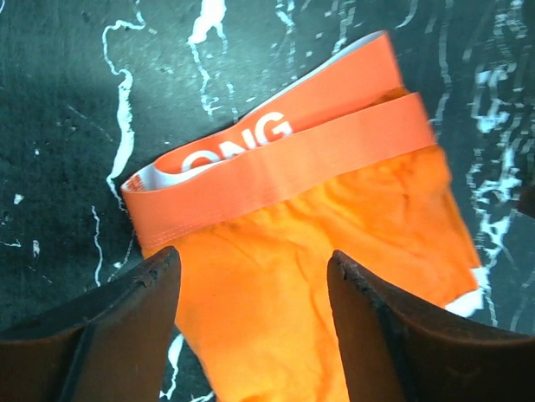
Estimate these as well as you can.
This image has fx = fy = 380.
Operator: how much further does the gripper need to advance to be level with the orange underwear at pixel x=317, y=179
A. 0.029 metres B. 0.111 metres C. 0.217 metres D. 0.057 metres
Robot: D
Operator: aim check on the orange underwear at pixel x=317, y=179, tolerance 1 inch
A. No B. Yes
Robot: A
